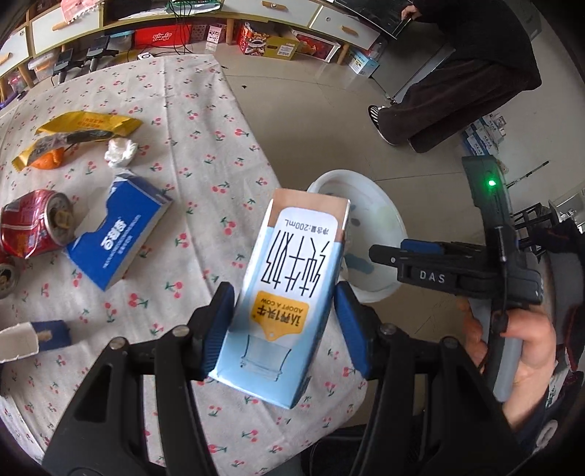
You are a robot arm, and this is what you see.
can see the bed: no
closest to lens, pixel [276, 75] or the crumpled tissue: the crumpled tissue
